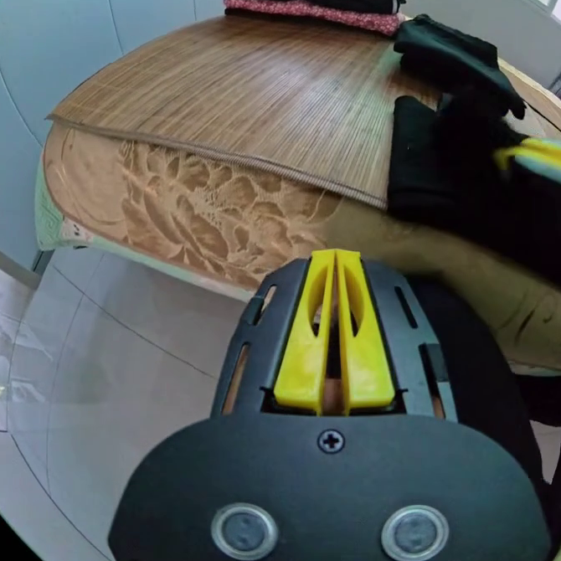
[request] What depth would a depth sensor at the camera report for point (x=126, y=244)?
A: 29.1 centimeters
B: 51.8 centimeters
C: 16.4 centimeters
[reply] B
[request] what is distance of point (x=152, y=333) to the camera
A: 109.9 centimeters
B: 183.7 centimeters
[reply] A
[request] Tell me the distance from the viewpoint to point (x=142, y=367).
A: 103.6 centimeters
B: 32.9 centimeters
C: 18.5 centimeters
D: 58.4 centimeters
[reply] A
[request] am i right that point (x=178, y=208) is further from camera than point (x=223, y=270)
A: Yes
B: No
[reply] B
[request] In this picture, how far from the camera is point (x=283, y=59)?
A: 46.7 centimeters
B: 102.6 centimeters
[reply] A
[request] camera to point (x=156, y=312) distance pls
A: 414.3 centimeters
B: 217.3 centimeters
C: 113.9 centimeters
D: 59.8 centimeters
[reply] C
